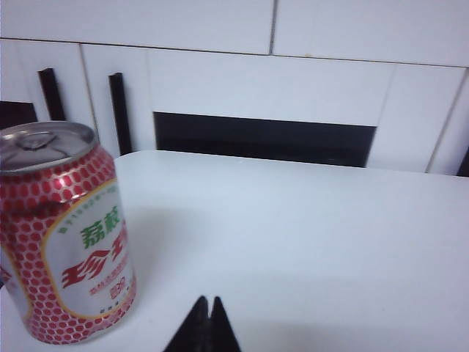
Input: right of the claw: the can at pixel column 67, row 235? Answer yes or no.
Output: no
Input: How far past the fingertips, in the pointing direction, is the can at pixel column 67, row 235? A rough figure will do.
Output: 50 millimeters
